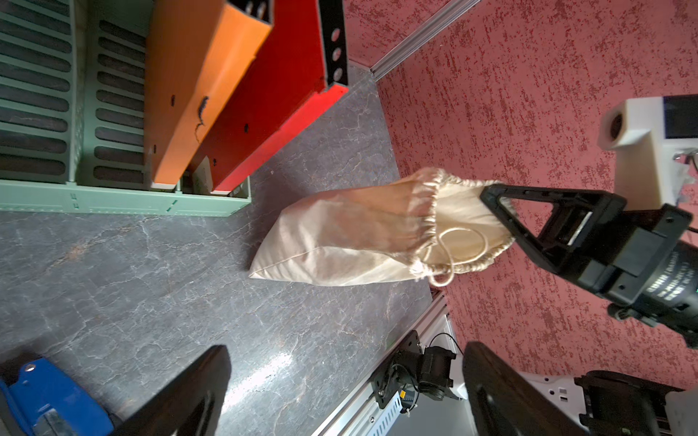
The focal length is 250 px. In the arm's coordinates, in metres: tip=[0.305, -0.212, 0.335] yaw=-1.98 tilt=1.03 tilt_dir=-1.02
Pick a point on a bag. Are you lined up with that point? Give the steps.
Bag: at (418, 227)
Going straight down, the gripper lands at: (172, 318)
Error right in the image ≈ 0.122 m
Error up in the image ≈ 0.077 m
Image right, in the arm's axes = (cos(yaw), sin(yaw)) = (cos(-1.98), sin(-1.98)) = (-0.398, -0.917)
Image up, in the arm's axes = (-sin(yaw), cos(yaw)) = (0.917, -0.398)
Move = error right × image right + error up × image up = 0.122 × (-0.398, -0.917) + 0.077 × (0.917, -0.398) = (0.022, -0.143) m
Goal = tip + move = (0.305, -0.212) + (0.022, -0.143) = (0.327, -0.355) m
Distance to move = √(0.022² + (-0.143)²) = 0.145 m
Lined up (within 0.02 m)? 0.145 ≥ 0.02, so no
